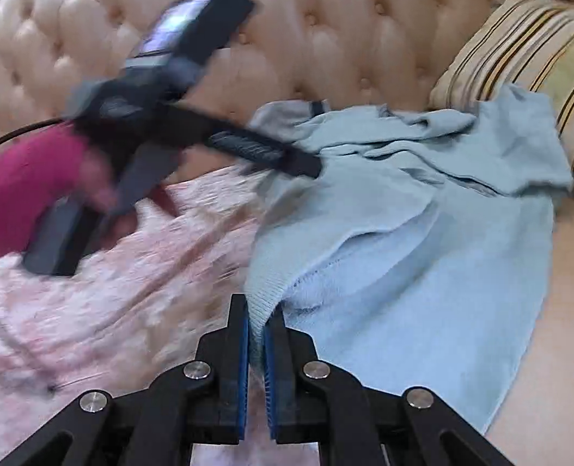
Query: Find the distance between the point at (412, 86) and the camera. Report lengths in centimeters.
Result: 56.5 centimeters
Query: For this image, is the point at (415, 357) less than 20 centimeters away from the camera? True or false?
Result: true
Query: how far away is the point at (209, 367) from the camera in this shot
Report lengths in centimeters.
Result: 7.8 centimeters
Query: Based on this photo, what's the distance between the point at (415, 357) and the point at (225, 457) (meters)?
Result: 0.147 meters
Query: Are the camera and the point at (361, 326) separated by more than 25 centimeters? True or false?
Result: false
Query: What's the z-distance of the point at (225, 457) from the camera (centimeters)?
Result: 19.2 centimeters
